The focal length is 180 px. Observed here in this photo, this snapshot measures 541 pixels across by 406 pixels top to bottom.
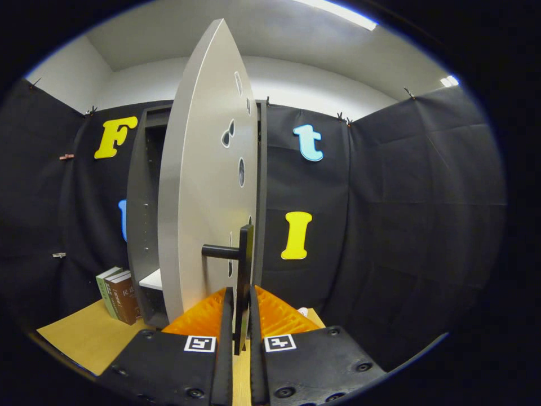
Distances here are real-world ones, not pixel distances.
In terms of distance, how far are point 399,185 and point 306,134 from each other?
0.584 metres

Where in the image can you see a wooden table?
(85, 338)

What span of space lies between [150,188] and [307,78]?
1.331 meters

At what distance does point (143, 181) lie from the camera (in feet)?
1.454

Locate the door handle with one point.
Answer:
[244, 265]

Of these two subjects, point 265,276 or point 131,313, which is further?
point 265,276

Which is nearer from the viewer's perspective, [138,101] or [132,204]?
[132,204]

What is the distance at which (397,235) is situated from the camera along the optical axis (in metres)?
0.785

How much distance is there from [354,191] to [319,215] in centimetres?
30.2

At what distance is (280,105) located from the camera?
90.4cm

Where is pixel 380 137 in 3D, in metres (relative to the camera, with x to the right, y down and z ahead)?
(0.653, -0.433, 0.869)

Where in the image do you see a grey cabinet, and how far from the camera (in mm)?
(144, 214), 451 mm

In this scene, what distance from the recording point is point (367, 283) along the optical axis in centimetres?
87.3

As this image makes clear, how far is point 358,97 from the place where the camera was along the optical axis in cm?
113.5

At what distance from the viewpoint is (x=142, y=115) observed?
15.41 inches

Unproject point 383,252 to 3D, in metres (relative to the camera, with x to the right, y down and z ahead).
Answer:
(0.627, 0.291, 0.838)

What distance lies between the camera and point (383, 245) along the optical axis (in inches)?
33.28

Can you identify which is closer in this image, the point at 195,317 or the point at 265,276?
the point at 195,317

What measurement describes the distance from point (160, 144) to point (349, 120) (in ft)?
3.675

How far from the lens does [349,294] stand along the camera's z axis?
0.950 meters
